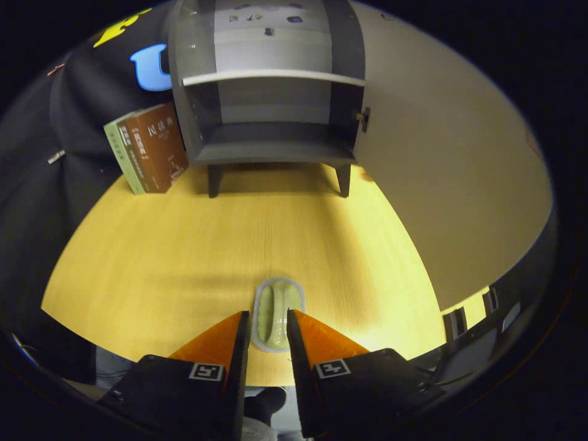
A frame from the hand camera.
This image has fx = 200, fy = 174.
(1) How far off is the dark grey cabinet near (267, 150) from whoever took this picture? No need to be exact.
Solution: 40 cm from the camera.
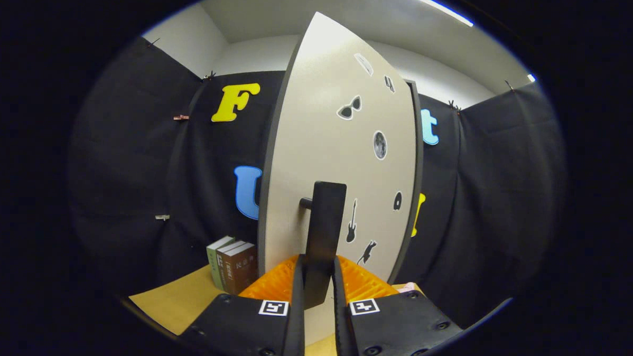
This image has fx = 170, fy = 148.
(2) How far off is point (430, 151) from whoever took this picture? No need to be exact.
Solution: 90 cm from the camera.
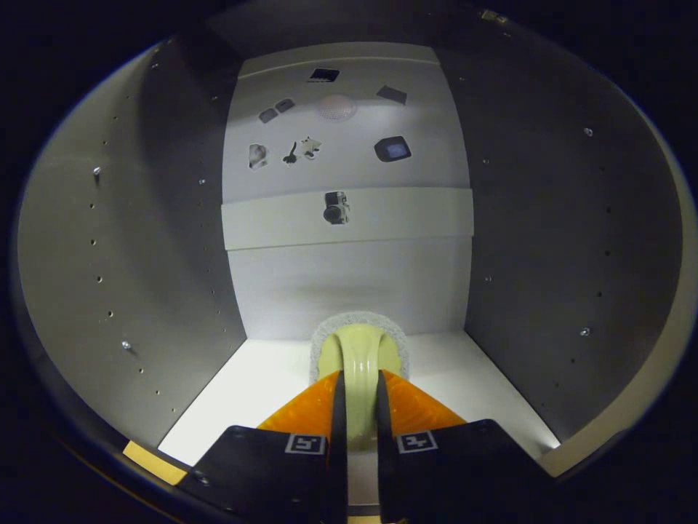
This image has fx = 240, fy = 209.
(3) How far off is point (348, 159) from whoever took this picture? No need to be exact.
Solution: 29 cm from the camera.
